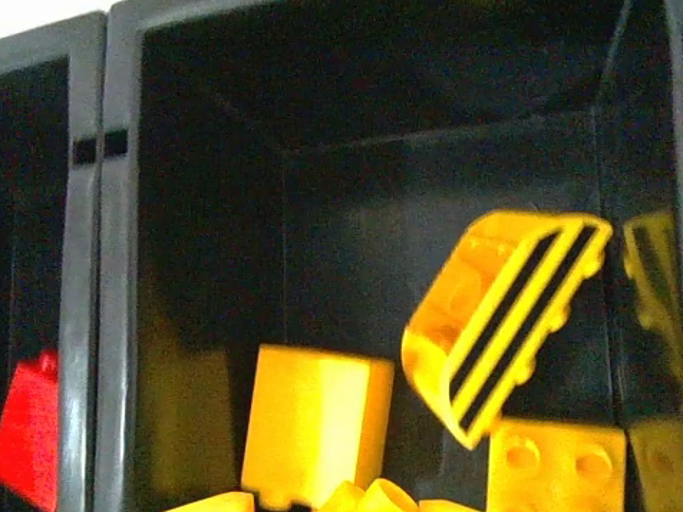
Please report the distance between the lens and the yellow lego at x=501, y=291.
13.3 centimeters.
